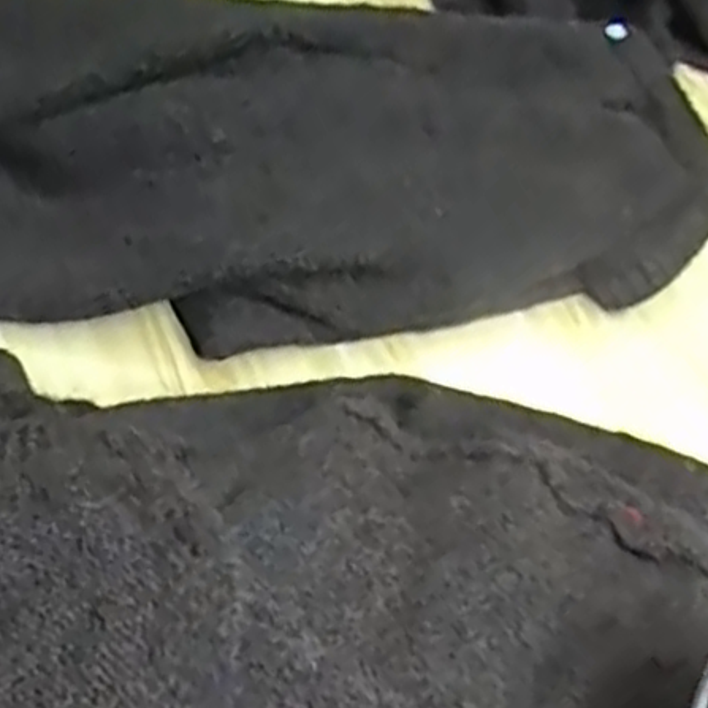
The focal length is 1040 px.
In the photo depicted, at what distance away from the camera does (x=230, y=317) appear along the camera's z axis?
67.4 centimetres

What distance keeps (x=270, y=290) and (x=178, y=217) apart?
0.08 m

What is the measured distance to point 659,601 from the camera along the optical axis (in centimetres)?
55.2

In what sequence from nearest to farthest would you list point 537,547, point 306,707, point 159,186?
point 306,707 < point 537,547 < point 159,186

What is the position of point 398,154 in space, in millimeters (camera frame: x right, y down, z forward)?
(29, -133, 716)

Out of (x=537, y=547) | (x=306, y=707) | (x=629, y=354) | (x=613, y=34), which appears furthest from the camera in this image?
(x=613, y=34)

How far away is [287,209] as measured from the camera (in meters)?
0.68

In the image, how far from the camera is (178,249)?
66.9 cm

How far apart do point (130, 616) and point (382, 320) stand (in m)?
0.32

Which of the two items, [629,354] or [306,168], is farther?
[629,354]

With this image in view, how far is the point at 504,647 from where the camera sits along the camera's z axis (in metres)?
0.49

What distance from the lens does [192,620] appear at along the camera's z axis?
42.6 centimetres

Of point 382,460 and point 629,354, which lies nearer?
point 382,460

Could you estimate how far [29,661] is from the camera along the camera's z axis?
0.42 metres

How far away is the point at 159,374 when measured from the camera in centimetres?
66.6

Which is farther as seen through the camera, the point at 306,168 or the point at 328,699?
the point at 306,168

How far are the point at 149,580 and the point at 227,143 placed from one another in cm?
34.9

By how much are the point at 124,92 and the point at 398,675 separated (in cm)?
44.2

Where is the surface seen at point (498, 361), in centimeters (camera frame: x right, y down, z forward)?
(10.0, 0.6, 74.0)

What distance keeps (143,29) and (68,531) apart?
0.40m

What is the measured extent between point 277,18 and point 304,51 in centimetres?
3.0

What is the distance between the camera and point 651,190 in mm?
758

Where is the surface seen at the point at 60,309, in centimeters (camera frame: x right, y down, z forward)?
(-19.1, -2.9, 67.0)
